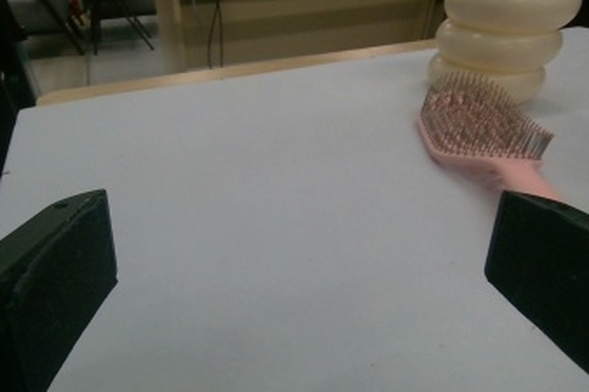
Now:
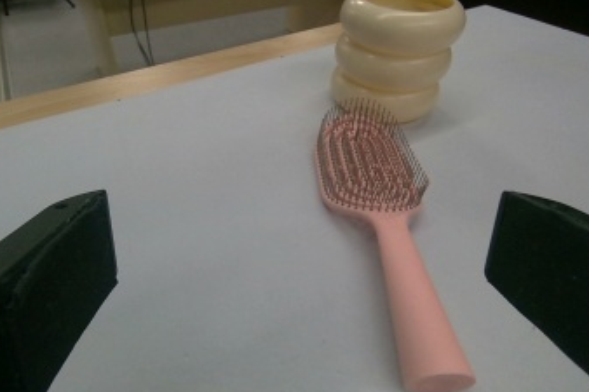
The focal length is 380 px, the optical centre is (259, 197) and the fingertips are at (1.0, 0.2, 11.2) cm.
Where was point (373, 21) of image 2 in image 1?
out of view
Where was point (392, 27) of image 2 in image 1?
[503, 2]
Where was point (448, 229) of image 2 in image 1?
[573, 187]
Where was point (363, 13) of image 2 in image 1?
out of view
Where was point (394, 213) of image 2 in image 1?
[517, 159]
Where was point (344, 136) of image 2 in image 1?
[449, 107]
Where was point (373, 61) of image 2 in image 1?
[479, 40]
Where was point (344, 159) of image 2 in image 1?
[452, 123]
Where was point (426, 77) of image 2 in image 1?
[534, 57]
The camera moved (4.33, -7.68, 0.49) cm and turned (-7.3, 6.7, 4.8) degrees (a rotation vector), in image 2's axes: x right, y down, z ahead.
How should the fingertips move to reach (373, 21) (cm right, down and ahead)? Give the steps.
Same point in image 1: out of view, so can't triangulate
Depth by eye: about 30.0 cm
Right of the camera = (x - centre x) * depth / focal length = (373 - 259) * 30.0 / 380 = 9.0 cm
Down from the camera = (y - centre y) * depth / focal length = (21 - 197) * 30.0 / 380 = -13.9 cm
Offset = (right, down, depth) - fingertips = (9.0, -13.9, 30.0) - (1.0, 0.2, 11.2) = (8.0, -14.1, 18.8) cm
Would the fingertips close on that exact spot? no
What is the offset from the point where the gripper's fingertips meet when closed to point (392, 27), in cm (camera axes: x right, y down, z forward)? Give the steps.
Same point in image 1: (503, 2)
Lens distortion: small
With the camera's turn undone = (503, 2) rotated by (7.3, -6.7, -4.8) degrees = (442, -67)
Disparity in y = -67 - 27 = -94 px
Pixels from centre = -67 - 197 = -264 px
Depth = (focal length * move down - pixels from centre * move ahead) / disparity = (380 * (-7.68) - (-264) * 0.49) / (-94) = (-2918.4 - (-129.36)) / (-94) = -2789.04 / (-94) = 29.7 cm
Right of the camera: about 10.5 cm
Down from the camera: about -13.4 cm
Offset = (right, down, depth) - fingertips = (10.5, -13.4, 29.7) - (1.0, 0.2, 11.2) = (9.5, -13.6, 18.5) cm
Would the fingertips close on that exact spot? no
